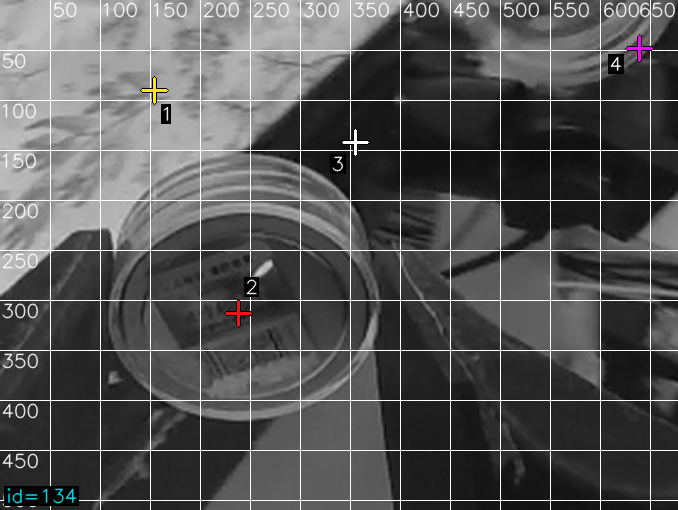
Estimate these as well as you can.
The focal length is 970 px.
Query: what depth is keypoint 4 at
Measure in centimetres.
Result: 17.8 cm
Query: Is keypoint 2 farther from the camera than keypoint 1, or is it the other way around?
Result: keypoint 1
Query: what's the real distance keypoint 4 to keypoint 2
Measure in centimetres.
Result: 9.1 cm
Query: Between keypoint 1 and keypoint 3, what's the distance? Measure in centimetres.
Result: 14.3 cm
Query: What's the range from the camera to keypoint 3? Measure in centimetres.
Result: 46.5 cm
